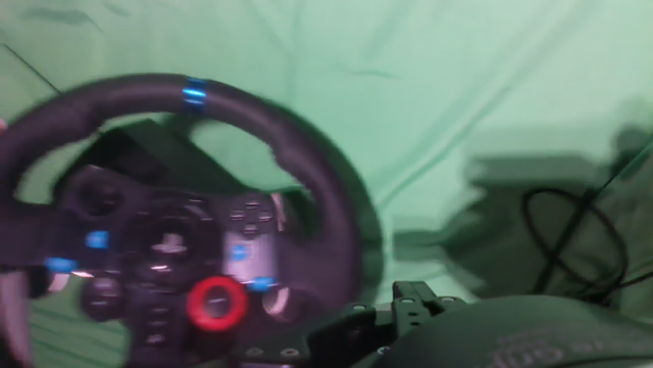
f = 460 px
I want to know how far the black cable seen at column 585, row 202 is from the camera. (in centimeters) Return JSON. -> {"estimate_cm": 41.7}
